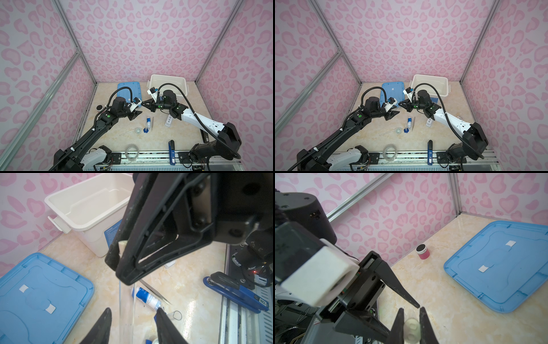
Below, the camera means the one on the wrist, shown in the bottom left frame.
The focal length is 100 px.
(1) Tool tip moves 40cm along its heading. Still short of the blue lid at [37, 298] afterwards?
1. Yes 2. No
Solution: 2
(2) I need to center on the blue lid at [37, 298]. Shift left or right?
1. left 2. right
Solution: 1
